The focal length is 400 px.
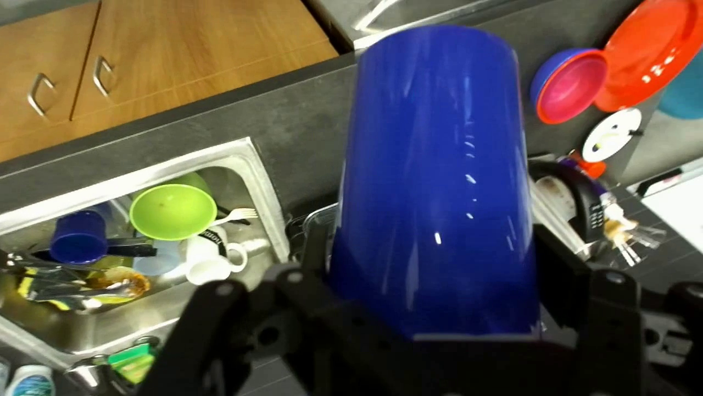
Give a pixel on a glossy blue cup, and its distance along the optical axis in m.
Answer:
(434, 165), 0.128 m

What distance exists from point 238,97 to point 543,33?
0.494m

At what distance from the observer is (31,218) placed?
0.568m

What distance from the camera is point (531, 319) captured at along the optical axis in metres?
0.122

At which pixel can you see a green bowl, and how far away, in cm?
(173, 212), 74.7 cm

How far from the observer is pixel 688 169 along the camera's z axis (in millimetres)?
1165

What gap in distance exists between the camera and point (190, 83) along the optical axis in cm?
66.2

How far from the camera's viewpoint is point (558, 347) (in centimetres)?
9.4

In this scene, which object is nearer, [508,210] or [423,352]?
[423,352]

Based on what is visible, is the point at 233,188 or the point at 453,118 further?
the point at 233,188

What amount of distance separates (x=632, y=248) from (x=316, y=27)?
85.3 centimetres

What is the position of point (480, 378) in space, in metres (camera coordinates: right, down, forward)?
(0.027, 0.037, 0.083)

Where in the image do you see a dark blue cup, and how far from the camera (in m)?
(79, 237), 0.662 m

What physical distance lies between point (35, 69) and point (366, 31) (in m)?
0.677

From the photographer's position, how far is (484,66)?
14.3 cm

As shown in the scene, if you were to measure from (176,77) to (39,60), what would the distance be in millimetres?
384

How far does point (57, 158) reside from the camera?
538 millimetres

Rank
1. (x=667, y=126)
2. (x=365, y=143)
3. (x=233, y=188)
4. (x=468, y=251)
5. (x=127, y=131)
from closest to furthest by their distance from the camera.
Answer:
(x=468, y=251)
(x=365, y=143)
(x=127, y=131)
(x=233, y=188)
(x=667, y=126)

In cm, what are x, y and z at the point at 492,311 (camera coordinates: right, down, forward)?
(4.1, 3.3, 11.7)

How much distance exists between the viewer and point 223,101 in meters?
0.572
